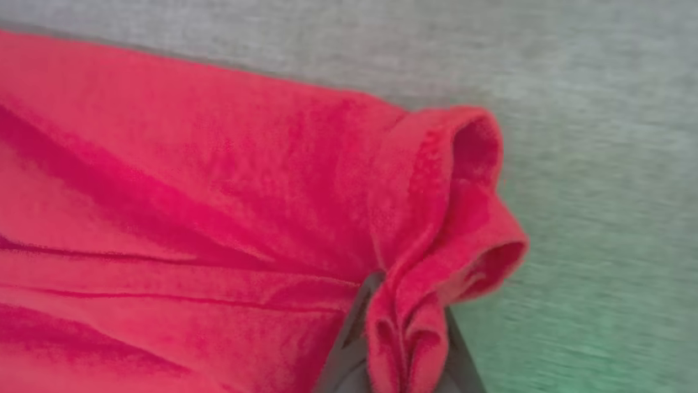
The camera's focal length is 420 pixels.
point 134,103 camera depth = 0.108 meters
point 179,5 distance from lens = 0.110 meters
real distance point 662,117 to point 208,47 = 0.107 meters
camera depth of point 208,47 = 0.108 meters
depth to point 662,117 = 0.083 meters
